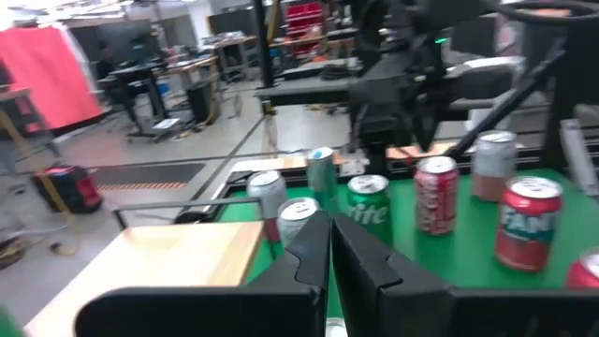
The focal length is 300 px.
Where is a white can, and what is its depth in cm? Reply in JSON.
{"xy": [298, 210], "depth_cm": 42.4}
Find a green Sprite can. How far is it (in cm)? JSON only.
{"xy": [369, 201], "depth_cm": 43.6}
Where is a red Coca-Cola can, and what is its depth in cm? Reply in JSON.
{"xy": [435, 179], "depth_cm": 45.7}
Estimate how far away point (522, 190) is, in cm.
38.7
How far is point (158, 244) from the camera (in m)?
0.36
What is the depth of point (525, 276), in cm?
40.9
